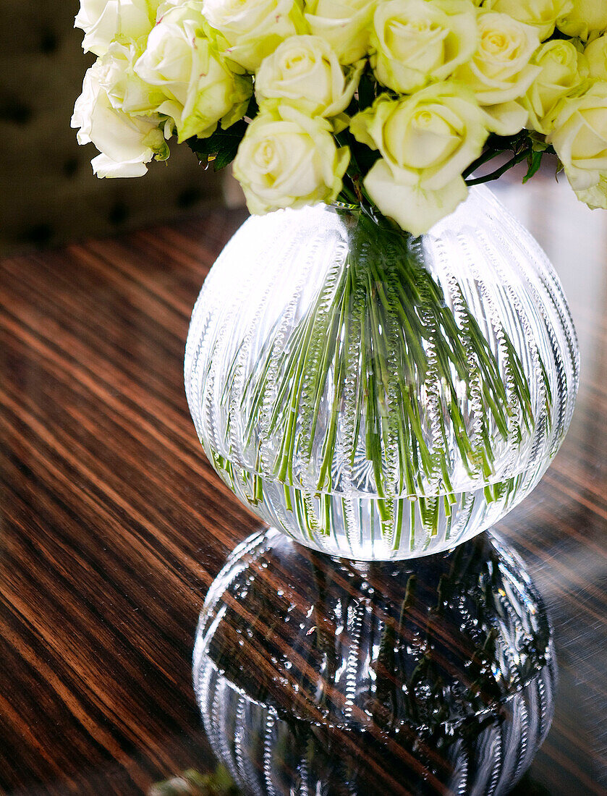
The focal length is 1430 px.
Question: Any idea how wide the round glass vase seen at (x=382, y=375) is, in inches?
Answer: The round glass vase seen at (x=382, y=375): about 7.4 in.

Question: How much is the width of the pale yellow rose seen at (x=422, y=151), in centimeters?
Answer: Best guess: 6.8 cm.

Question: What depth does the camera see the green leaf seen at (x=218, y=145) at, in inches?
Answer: Close to 28.9 in.

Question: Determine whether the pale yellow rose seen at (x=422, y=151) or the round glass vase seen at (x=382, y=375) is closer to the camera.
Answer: Looks like the pale yellow rose.

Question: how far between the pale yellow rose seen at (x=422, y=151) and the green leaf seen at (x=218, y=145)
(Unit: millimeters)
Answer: It's about 125 mm.

